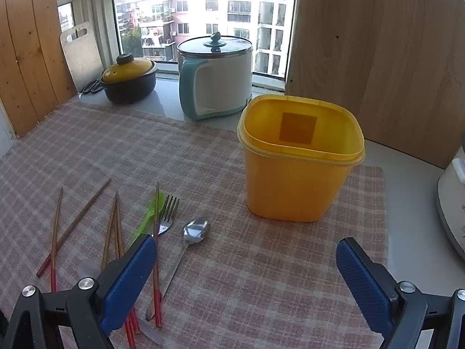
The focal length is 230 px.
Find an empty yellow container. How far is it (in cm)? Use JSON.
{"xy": [299, 161], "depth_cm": 22.8}
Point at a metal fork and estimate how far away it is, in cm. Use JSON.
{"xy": [166, 216], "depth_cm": 32.3}
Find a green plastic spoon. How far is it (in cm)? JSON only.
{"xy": [147, 218], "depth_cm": 31.3}
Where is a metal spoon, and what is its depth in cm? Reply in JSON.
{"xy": [193, 234], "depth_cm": 30.3}
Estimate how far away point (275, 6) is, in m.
0.484
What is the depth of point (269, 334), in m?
0.216
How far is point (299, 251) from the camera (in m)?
0.295
